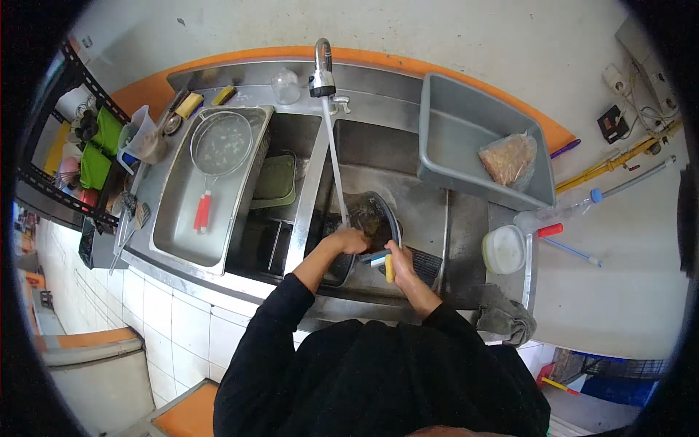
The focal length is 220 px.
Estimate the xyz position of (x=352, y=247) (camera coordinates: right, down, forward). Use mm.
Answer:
(-4, 60, 484)

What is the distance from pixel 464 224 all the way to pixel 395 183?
1.085 ft

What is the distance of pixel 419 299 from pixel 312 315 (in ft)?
0.798

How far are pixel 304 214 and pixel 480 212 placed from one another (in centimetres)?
54.2

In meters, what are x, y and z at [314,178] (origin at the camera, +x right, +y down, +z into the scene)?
(-0.102, -0.108, 0.568)

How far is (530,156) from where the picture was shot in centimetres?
54.6

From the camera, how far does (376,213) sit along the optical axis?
700 mm

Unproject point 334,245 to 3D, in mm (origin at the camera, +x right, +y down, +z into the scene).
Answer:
(-41, 53, 465)

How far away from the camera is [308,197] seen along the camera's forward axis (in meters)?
0.556

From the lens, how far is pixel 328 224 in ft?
2.741

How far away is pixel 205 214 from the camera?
0.577m

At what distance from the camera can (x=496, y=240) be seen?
1.774ft

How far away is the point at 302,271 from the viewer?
412 mm

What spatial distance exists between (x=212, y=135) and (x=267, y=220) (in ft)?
1.270

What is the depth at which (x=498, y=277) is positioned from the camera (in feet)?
1.793

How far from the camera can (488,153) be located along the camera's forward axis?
1.957 feet

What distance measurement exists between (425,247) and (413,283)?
1.412ft

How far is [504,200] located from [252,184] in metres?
0.814
